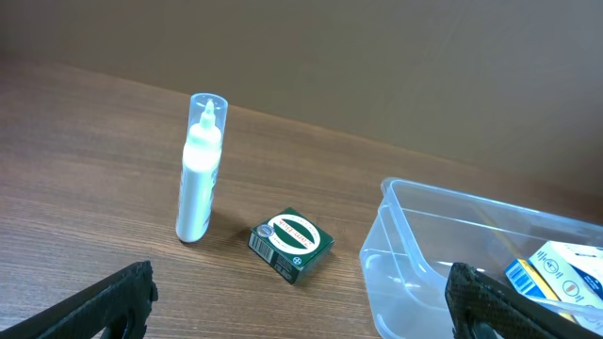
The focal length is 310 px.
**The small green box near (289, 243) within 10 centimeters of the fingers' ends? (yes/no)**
no

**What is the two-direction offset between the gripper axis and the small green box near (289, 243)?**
left 1.2 centimeters, down 12.2 centimeters

